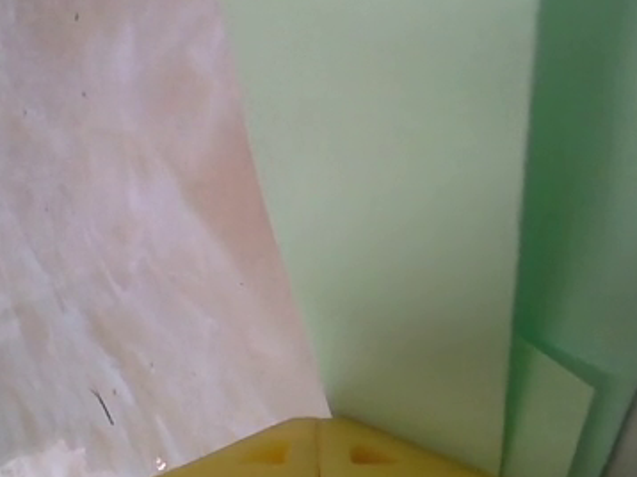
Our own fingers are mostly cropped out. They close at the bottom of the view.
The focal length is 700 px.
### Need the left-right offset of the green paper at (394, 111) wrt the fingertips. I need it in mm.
Right by 7 millimeters.

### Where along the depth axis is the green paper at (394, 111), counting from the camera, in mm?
74 millimeters.

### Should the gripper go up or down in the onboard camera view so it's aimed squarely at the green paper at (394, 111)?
Up.

